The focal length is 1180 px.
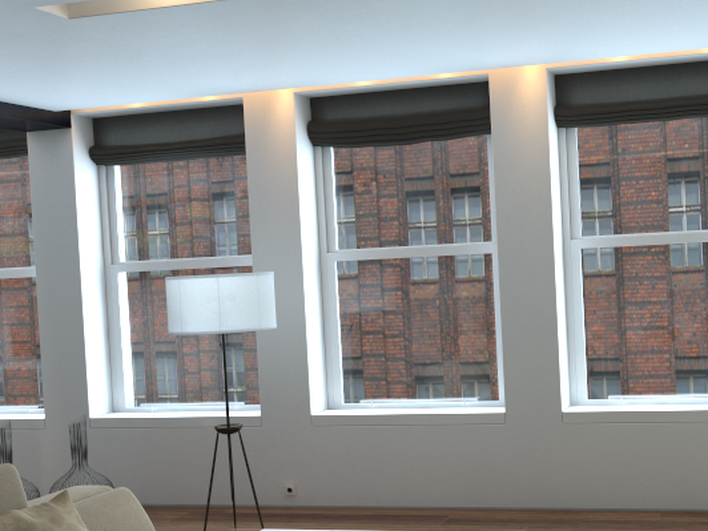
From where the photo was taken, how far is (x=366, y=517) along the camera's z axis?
320 inches

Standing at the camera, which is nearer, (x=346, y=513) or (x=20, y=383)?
(x=346, y=513)

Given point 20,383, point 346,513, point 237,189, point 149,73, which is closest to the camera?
point 149,73

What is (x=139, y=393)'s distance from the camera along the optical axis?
372 inches

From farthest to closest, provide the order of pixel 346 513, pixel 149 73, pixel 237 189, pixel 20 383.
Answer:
pixel 20 383, pixel 237 189, pixel 346 513, pixel 149 73

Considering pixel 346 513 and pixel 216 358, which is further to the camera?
pixel 216 358

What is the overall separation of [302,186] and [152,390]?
83.0 inches

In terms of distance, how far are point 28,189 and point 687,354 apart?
5379mm

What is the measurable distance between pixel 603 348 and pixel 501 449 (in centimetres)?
101

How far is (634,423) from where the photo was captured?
7739mm

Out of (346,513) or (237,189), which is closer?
(346,513)

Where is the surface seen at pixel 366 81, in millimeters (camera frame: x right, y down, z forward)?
(93, -1290, 8370)

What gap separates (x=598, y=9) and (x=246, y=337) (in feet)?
13.5

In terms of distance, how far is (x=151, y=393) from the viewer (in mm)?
9400

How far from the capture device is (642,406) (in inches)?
312

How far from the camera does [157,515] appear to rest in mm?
8651

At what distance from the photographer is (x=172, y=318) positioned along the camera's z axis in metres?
7.61

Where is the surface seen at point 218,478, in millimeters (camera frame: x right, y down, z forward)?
(-1000, 1584, 8835)

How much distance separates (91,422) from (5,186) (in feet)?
6.95

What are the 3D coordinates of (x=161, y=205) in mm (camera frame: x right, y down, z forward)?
(-1491, -464, 9379)

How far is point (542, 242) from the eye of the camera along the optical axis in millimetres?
7944

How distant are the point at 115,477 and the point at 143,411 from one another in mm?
565

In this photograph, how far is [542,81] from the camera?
7.93 meters
